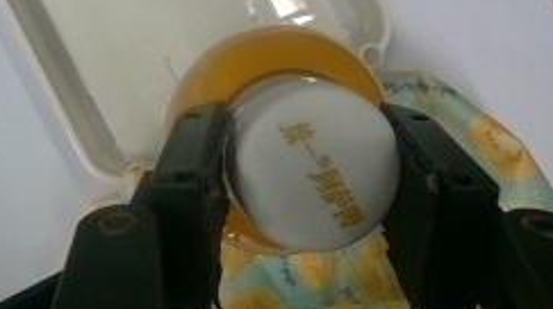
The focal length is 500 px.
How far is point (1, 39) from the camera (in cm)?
30.5
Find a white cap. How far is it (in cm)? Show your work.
Position in the image: (315, 157)
Opposite edges: (305, 251), (322, 79)
Size in pixels = sqrt((322 - 305)**2 + (251 - 79)**2) = 173 px
Physical size ~ 3.2 cm
Distance = focal length * physical size / size in pixels = 500 * 3.2 / 173 = 9.2 cm
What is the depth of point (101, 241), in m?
0.067
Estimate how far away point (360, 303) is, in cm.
31.0
